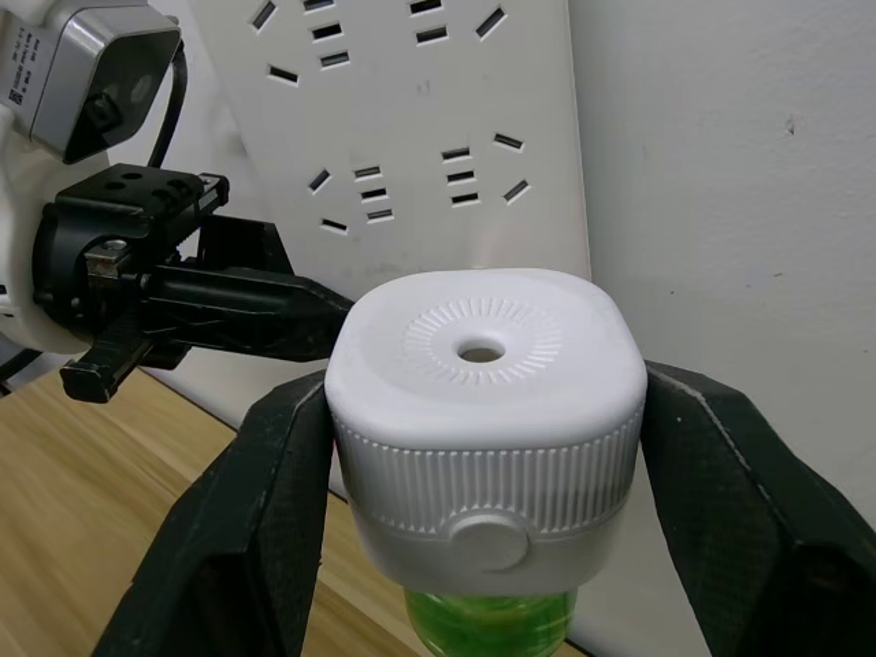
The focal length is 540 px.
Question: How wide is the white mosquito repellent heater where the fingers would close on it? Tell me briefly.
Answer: The white mosquito repellent heater: about 4.8 cm.

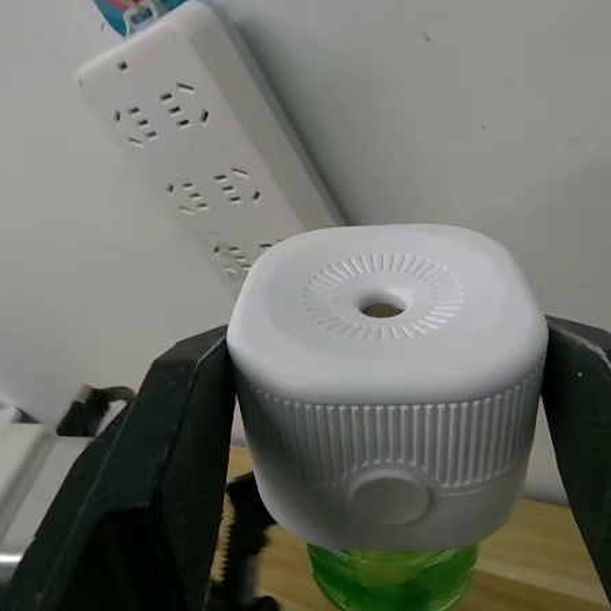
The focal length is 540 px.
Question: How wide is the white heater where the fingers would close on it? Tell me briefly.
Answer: The white heater: about 4.8 cm.

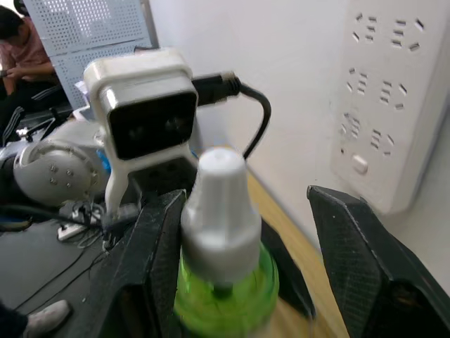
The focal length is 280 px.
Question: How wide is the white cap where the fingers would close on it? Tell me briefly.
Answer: The white cap: about 2.5 cm.

